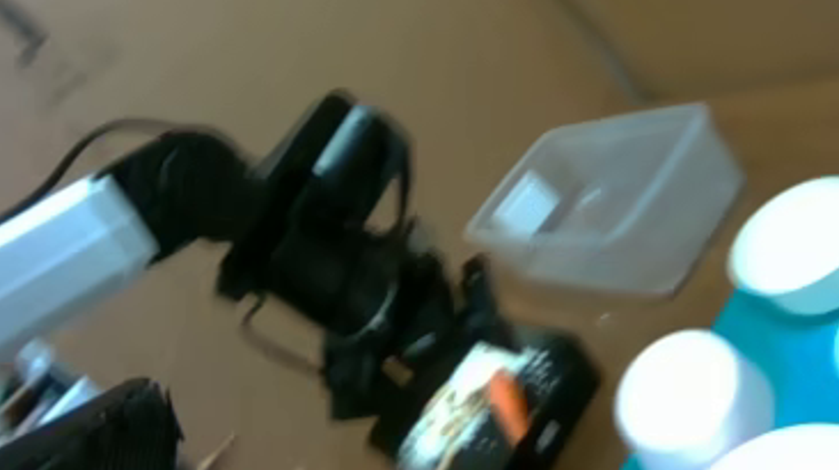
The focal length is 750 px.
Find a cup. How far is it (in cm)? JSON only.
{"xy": [693, 402], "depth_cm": 51.5}
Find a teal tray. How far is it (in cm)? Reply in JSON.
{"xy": [785, 342], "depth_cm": 57.2}
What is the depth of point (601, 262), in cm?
72.5
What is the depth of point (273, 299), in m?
0.43
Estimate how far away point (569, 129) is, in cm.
92.7
